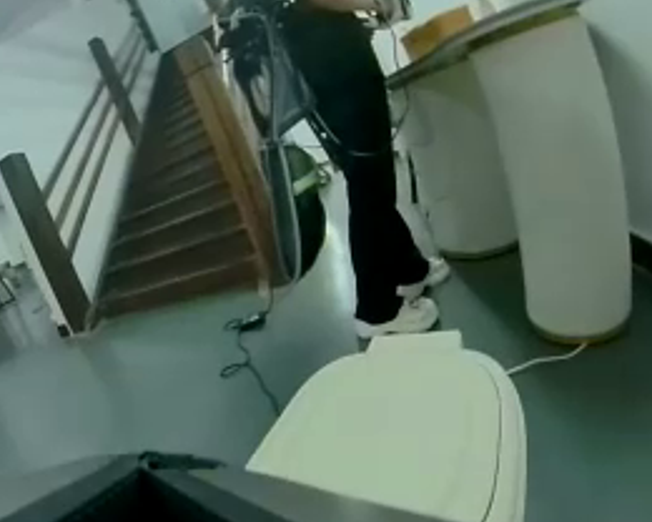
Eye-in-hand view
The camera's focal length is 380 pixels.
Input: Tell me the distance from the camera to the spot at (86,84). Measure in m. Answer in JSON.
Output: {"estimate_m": 3.06}
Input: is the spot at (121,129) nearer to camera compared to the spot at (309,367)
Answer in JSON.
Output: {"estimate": false}
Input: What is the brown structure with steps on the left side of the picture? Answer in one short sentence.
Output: It is a staircase.
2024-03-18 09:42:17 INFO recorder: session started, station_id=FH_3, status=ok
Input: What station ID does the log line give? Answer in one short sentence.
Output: The station ID is FH_3.
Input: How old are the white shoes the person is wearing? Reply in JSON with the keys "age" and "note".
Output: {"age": null, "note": "The photo can't show how old the shoes are."}
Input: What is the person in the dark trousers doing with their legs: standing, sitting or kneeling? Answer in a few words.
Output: Standing on the floor.
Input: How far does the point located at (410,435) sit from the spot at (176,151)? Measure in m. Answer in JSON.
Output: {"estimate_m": 3.54}
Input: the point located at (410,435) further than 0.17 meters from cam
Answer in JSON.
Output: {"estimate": true}
